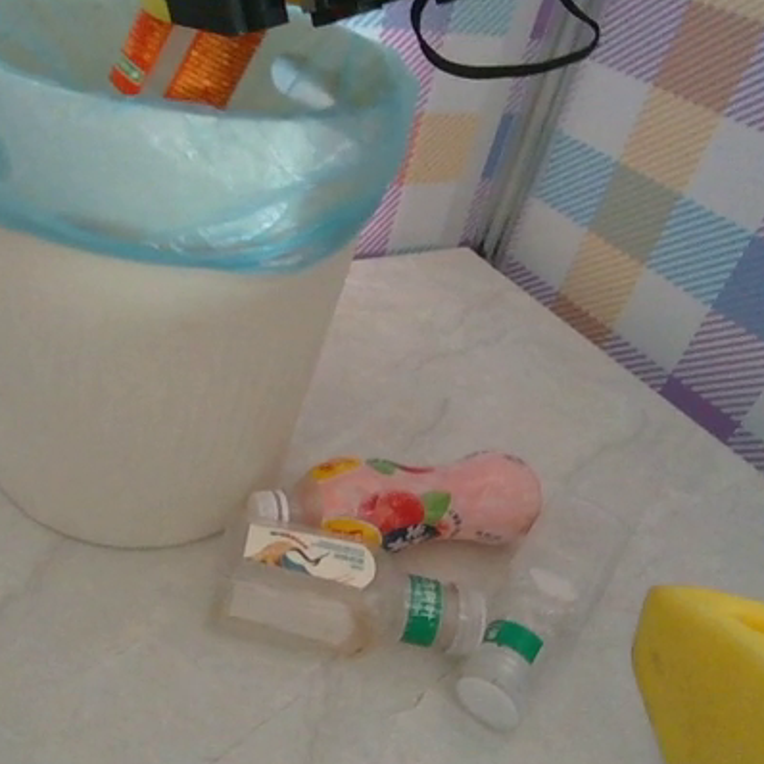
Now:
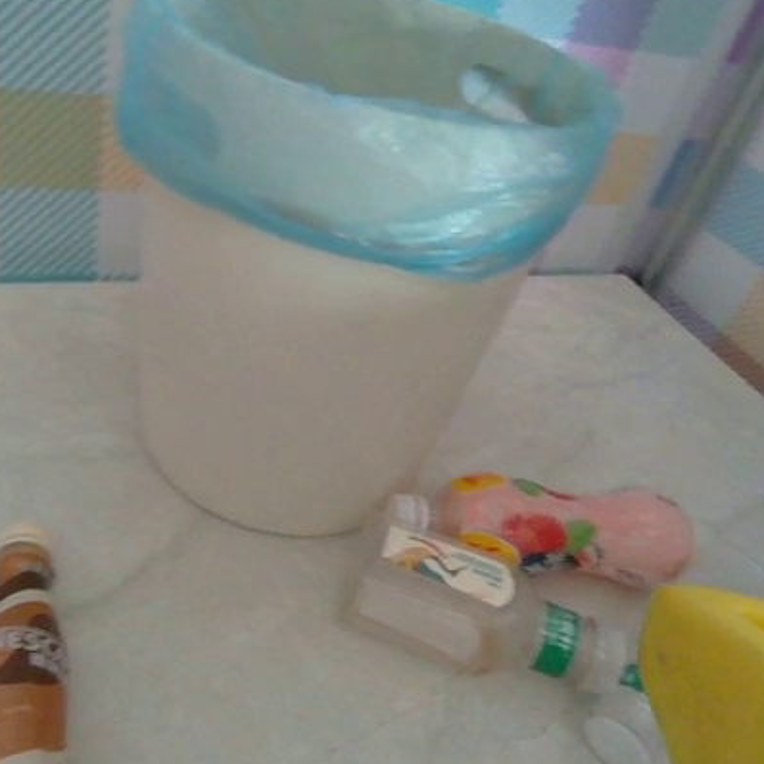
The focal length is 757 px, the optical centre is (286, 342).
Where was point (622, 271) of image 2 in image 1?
[465, 244]
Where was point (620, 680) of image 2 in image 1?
[484, 638]
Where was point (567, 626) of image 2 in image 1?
[429, 596]
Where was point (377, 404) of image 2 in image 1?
[219, 406]
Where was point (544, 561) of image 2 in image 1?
[406, 535]
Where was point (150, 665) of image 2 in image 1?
[15, 708]
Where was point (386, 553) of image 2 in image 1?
[248, 553]
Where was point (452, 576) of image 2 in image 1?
[314, 565]
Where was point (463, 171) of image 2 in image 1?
[262, 168]
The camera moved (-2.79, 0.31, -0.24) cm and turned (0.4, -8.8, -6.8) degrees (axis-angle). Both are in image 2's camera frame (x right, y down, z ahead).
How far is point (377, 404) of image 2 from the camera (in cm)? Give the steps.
In image 1: (219, 406)
Lens distortion: small
Corrected for the turn = (219, 406) rotated by (-0.4, 8.8, 6.8) degrees = (328, 410)
Shift in x = 328 - 377 = -49 px
Pixels from centre = 328 - 286 = 42 px
Depth = (focal length * move right - pixels from centre * move ahead) / shift = (757 * (-2.79) - 42 * (-0.24)) / (-49) = (-2112.03 - (-10.08)) / (-49) = -2101.95 / (-49) = 42.9 cm
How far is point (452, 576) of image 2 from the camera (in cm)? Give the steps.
In image 1: (314, 565)
Lens distortion: small
Corrected for the turn = (314, 565) rotated by (-0.4, 8.8, 6.8) degrees = (404, 583)
Shift in x = 404 - 452 = -48 px
Pixels from centre = 404 - 286 = 118 px
Depth = (focal length * move right - pixels from centre * move ahead) / shift = (757 * (-2.79) - 118 * (-0.24)) / (-48) = (-2112.03 - (-28.32)) / (-48) = -2083.71 / (-48) = 43.4 cm
